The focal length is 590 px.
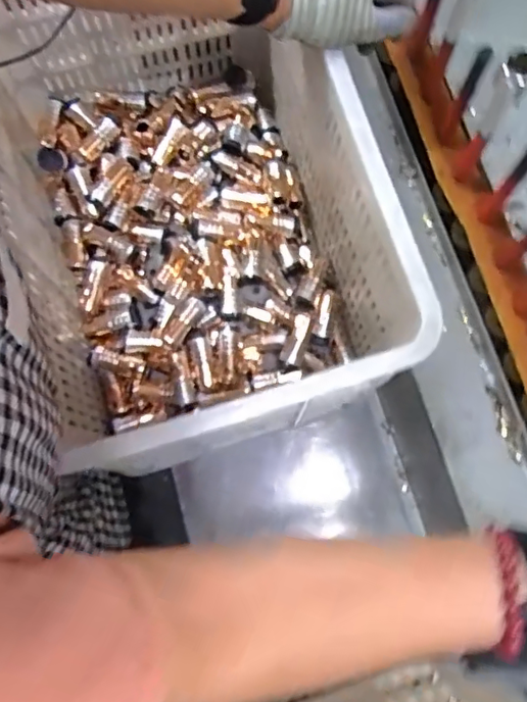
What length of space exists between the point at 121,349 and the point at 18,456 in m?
0.439

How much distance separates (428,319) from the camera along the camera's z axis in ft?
1.555

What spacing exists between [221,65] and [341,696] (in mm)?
796

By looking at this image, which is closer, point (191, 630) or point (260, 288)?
point (191, 630)

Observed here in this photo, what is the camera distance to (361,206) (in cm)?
54.3

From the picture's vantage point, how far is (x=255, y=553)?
0.334 m

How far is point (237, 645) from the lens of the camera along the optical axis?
11.40 inches

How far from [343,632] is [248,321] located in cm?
49.2

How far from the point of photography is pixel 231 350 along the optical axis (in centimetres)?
70.9

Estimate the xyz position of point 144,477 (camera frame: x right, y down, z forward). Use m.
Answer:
(-0.149, 0.159, 0.753)

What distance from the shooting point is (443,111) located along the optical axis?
2.126 ft

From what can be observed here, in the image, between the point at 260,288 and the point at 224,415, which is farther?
the point at 260,288

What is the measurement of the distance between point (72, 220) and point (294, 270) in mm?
290

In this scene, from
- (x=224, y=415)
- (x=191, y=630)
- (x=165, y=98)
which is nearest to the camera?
(x=191, y=630)

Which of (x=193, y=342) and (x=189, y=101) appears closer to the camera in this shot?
(x=193, y=342)

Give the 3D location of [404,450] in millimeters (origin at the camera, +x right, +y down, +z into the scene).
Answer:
(182, 127, 747)

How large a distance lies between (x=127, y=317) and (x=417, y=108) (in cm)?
41.7

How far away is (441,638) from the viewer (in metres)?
0.297

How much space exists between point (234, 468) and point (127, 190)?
385 mm

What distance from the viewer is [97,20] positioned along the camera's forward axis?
703 millimetres

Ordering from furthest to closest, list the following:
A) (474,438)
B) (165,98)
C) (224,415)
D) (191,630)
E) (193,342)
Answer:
(165,98) > (193,342) > (474,438) > (224,415) > (191,630)

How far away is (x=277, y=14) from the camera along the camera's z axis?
50.1 cm

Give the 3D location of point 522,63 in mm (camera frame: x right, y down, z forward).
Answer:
(207, -230, 457)
